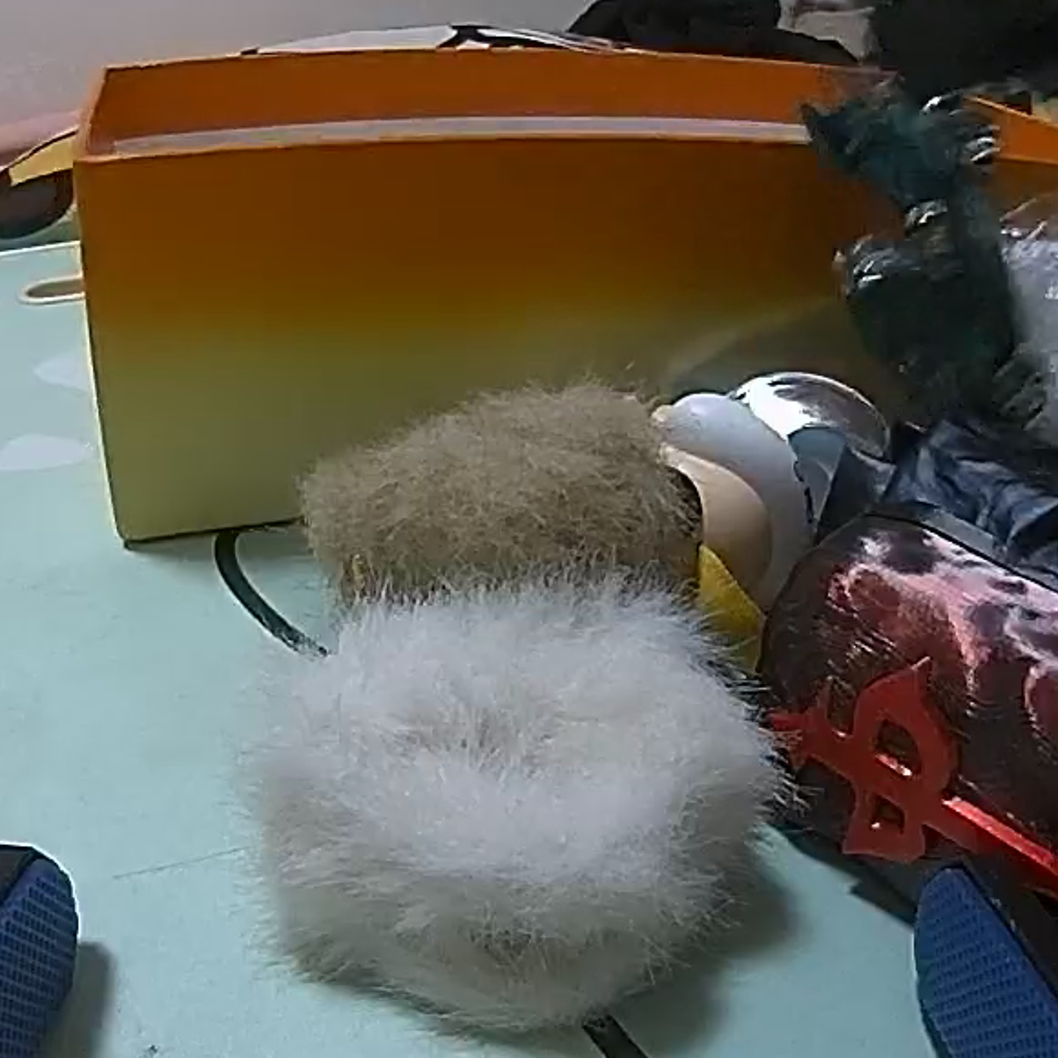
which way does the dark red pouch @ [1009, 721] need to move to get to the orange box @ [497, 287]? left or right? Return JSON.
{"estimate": "left"}
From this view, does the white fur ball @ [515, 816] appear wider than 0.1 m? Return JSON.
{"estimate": false}
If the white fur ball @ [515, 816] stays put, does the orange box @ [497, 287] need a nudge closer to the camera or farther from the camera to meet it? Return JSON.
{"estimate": "closer"}
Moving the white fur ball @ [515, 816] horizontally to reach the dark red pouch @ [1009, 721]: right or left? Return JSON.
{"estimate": "right"}
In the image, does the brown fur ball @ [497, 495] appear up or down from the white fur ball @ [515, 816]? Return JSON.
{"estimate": "up"}
